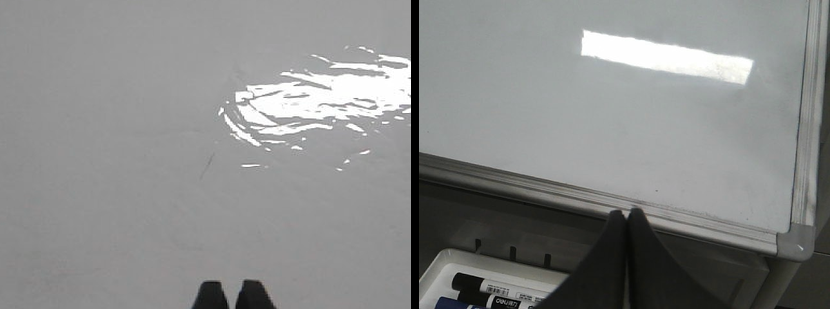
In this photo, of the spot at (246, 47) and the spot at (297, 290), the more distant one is the spot at (246, 47).
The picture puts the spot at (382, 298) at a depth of 247 millimetres.
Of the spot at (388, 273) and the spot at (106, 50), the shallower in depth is the spot at (388, 273).
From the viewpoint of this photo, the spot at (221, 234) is 267 millimetres away.
